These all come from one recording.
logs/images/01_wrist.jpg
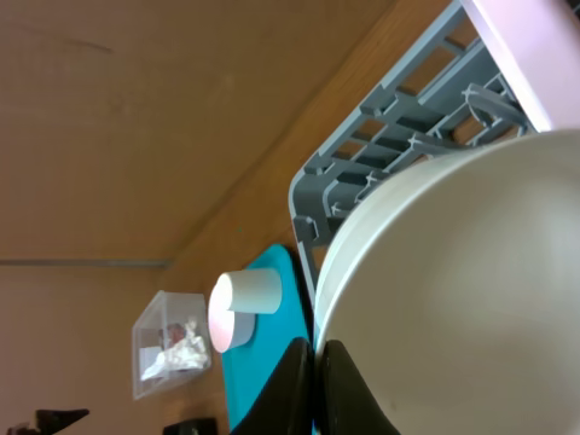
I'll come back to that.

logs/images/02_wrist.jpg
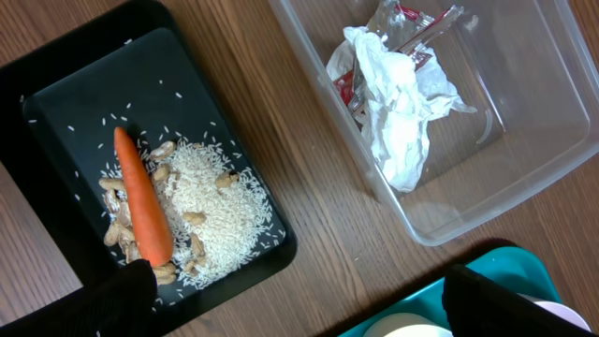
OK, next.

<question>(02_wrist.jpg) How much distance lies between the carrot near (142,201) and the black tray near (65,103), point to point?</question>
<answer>4.9 inches</answer>
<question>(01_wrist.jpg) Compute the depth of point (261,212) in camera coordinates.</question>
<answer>27.4 inches</answer>
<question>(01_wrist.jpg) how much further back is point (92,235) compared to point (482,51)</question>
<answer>24.3 inches</answer>
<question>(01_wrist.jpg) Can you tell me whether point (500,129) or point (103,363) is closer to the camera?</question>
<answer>point (500,129)</answer>
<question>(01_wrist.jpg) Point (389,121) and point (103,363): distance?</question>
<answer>40.5 inches</answer>
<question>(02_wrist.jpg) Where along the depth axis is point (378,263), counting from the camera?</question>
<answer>12.9 inches</answer>
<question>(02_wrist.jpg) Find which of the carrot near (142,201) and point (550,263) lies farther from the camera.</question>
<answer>point (550,263)</answer>
